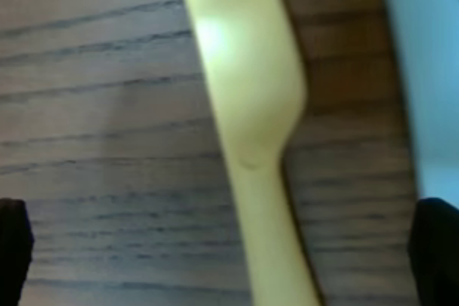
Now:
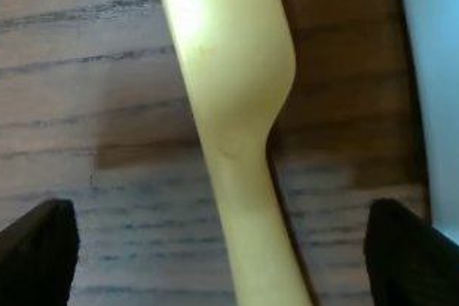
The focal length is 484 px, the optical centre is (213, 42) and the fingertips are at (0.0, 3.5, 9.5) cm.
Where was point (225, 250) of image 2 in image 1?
[243, 252]
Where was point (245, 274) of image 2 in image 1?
[260, 275]
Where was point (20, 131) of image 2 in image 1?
[70, 143]
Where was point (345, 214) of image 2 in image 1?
[351, 223]
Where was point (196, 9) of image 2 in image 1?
[222, 43]
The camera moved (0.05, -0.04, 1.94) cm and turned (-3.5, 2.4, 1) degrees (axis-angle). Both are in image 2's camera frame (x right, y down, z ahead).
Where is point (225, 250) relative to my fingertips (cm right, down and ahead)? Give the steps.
In image 1: (243, 252)
Lens distortion: small
With the camera's turn undone = (243, 252) rotated by (3.5, -2.4, -1) degrees = (226, 217)
Disparity in y = 217 - 250 = -33 px
Pixels from centre = 217 - 42 = 175 px
Depth = (focal length * move down - pixels from centre * move ahead) / disparity = (484 * (-0.04) - 175 * 1.94) / (-33) = (-19.36 - 339.5) / (-33) = -358.86 / (-33) = 10.9 cm
Right of the camera = (x - centre x) * depth / focal length = (225 - 213) * 10.9 / 484 = 0.3 cm
Down from the camera = (y - centre y) * depth / focal length = (250 - 42) * 10.9 / 484 = 4.7 cm
Offset = (right, down, depth) - fingertips = (0.3, 4.7, 10.9) - (0.0, 3.5, 9.5) = (0.3, 1.2, 1.4) cm
Is that point where the fingertips would close? maybe
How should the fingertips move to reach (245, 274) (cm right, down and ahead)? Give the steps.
In image 1: (260, 275)
Lens distortion: small
With the camera's turn undone = (260, 275) rotated by (3.5, -2.4, -1) degrees = (242, 238)
Disparity in y = 238 - 274 = -36 px
Pixels from centre = 238 - 42 = 196 px
Depth = (focal length * move down - pixels from centre * move ahead) / disparity = (484 * (-0.04) - 196 * 1.94) / (-36) = (-19.36 - 380.24) / (-36) = -399.6 / (-36) = 11.1 cm
Right of the camera = (x - centre x) * depth / focal length = (245 - 213) * 11.1 / 484 = 0.7 cm
Down from the camera = (y - centre y) * depth / focal length = (274 - 42) * 11.1 / 484 = 5.3 cm
Offset = (right, down, depth) - fingertips = (0.7, 5.3, 11.1) - (0.0, 3.5, 9.5) = (0.7, 1.8, 1.6) cm
Is that point where the fingertips would close? no
